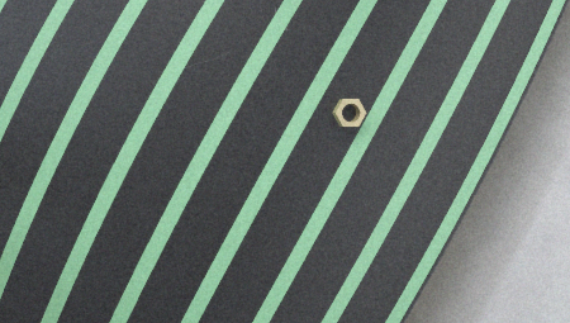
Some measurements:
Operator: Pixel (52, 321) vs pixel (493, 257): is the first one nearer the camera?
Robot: yes
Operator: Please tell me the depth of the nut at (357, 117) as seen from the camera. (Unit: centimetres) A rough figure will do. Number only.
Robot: 31
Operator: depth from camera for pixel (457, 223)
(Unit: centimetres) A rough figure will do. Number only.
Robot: 33
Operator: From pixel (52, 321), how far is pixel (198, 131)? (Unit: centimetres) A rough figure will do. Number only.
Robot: 15
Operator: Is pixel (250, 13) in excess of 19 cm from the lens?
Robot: yes
